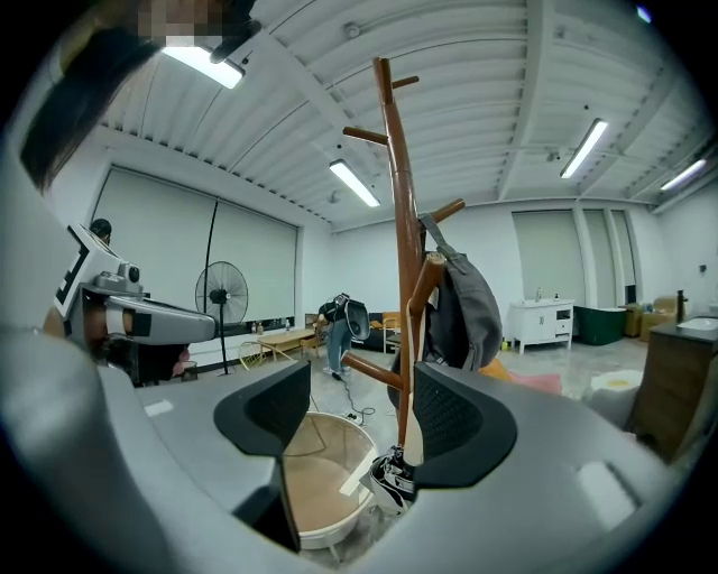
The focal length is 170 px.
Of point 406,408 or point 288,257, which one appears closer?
point 406,408

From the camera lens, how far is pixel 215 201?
197.8 cm

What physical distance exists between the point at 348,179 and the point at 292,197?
1.46 m

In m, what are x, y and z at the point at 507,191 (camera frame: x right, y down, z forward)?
(2.599, -1.567, 2.185)

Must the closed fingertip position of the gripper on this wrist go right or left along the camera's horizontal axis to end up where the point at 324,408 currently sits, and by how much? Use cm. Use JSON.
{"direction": "left", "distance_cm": 29.8}

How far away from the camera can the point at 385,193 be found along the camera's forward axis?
2817mm

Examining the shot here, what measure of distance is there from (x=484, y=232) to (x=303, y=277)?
11.606ft

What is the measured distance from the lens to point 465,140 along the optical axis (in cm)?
150.2

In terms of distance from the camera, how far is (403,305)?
0.688ft

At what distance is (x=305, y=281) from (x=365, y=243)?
1552 millimetres

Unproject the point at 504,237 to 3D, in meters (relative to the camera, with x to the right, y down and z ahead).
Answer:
(2.553, -0.763, 2.393)

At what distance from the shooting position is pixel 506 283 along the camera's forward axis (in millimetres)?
2337

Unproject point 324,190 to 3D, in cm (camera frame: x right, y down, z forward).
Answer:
(-59.7, -156.6, 269.1)

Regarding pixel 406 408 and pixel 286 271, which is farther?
pixel 286 271

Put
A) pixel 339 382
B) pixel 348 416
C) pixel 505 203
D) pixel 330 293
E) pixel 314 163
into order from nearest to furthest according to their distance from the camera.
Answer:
pixel 348 416, pixel 339 382, pixel 314 163, pixel 505 203, pixel 330 293

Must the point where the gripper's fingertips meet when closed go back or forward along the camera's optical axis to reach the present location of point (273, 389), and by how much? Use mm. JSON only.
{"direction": "back", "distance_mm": 44}

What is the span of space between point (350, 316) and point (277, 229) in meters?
2.34

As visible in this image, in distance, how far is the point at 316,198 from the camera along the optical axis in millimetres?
2946

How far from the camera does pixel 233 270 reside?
1.66m

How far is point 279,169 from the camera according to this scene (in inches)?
81.65

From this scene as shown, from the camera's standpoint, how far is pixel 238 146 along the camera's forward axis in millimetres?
1485

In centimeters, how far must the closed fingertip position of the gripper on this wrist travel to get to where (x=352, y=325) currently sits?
177.6

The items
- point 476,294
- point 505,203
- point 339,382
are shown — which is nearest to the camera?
point 476,294

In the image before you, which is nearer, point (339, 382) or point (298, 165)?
point (339, 382)

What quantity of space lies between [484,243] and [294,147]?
329.5cm

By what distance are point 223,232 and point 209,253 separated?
1.322 feet

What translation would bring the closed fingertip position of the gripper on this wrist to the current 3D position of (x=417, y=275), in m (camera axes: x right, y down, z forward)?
(0.080, -0.060, 0.098)
